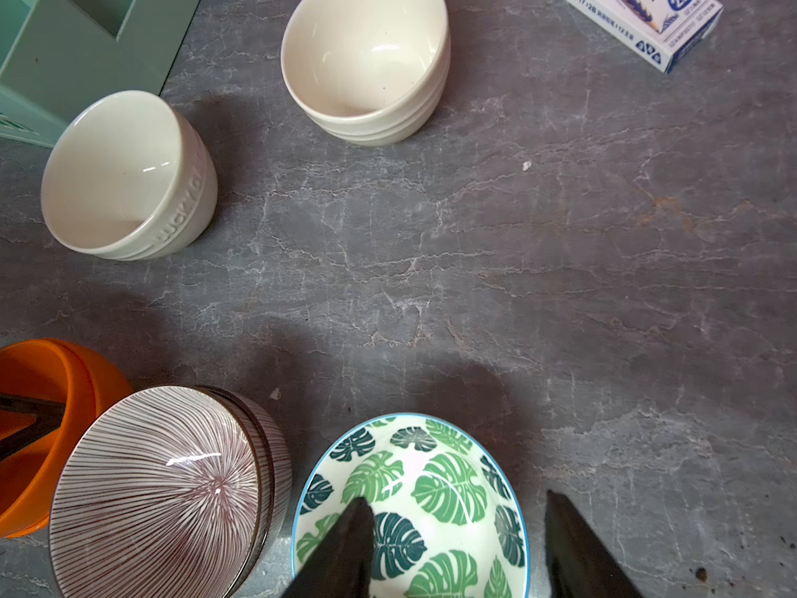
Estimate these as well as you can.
Operator: To center the gripper on the cream bowl located at (365, 54), go left or right?
Robot: Left
Operator: I need to point straight at the leaf bowl located at (450, 571). How much left/right, how much up/down in inches?
Robot: 0.1 inches left; 5.2 inches down
Operator: Relative to the hand, does the green organizer located at (38, 56) fall on the left or right?
Robot: Left
Operator: gripper pushed 6 inches where it points... still short of the green organizer located at (38, 56)? Answer yes or no.
Robot: Yes
Operator: Determine whether the striped bowl located at (169, 507) is within 13 inches of the end-effector fingertips. Answer yes or no.
Robot: Yes
Operator: Estimate depth: the cream bowl located at (365, 54). (in inches)
Robot: 11.1 inches
Operator: If we only count the gripper's forward direction, how far is the leaf bowl located at (450, 571) from the fingertips in inches?
Robot: 2.4 inches
